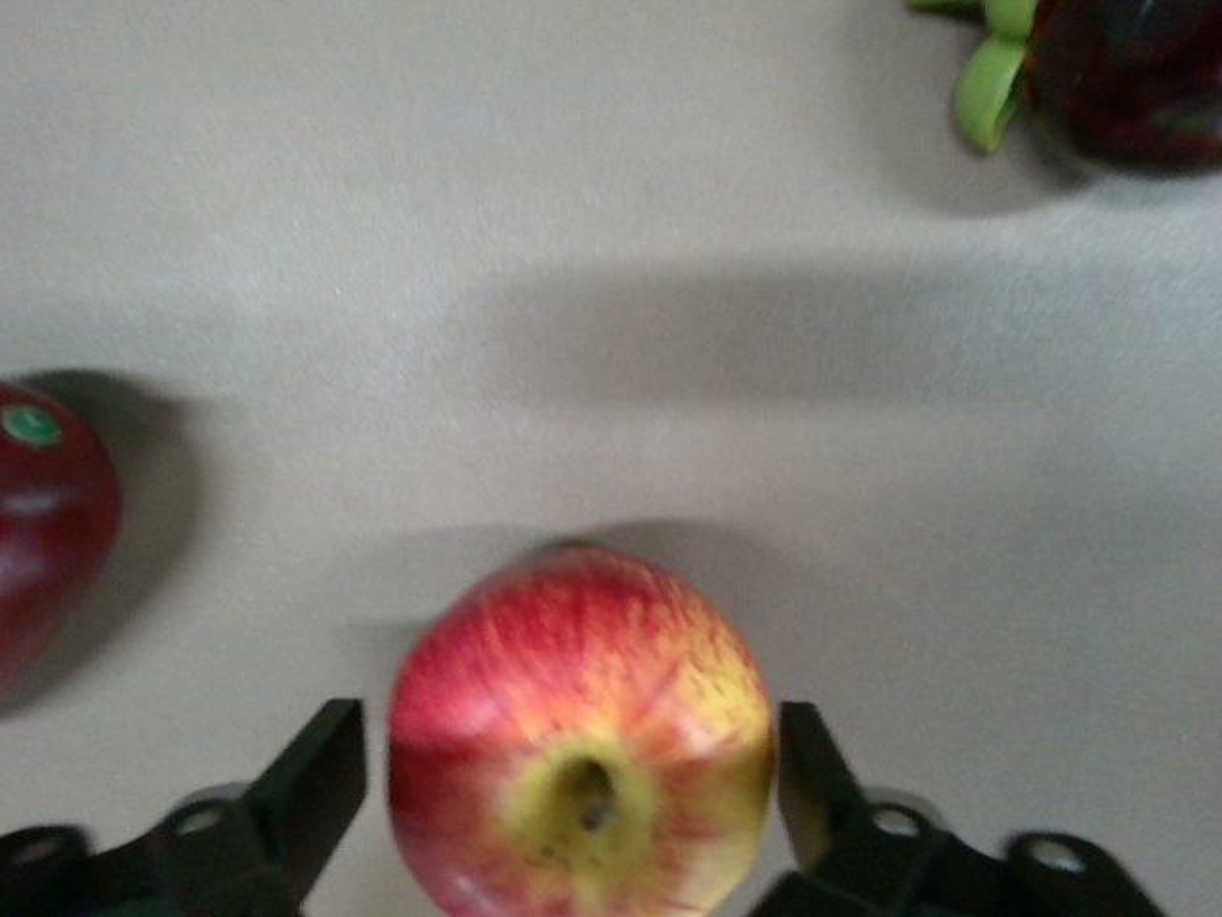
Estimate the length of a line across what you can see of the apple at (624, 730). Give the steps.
Physical span ≈ 6.8 cm
Opposite edges: (388, 730), (772, 730)
Span in the image = 772 - 388 = 384 px
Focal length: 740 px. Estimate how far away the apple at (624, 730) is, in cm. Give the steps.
Depth = focal length * physical span / span in the image = 740 * 6.8 / 384 = 13.1 cm
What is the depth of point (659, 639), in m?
0.128
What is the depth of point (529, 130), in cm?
16.0
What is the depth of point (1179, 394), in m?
0.169
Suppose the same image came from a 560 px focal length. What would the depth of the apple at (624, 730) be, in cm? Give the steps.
Depth = focal length * physical span / span in the image = 560 * 6.8 / 384 = 9.9 cm
